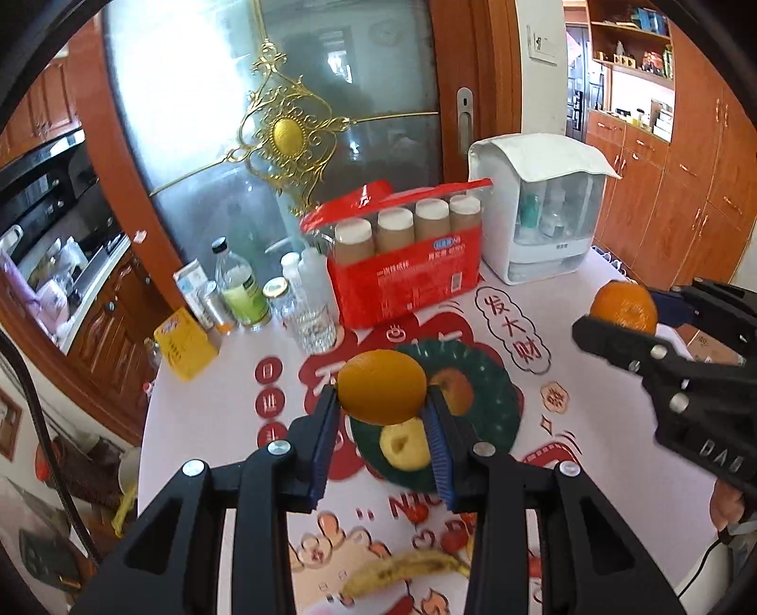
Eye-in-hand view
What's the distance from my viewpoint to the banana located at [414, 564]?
23.8 centimetres.
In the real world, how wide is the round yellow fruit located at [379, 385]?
3.5 centimetres.
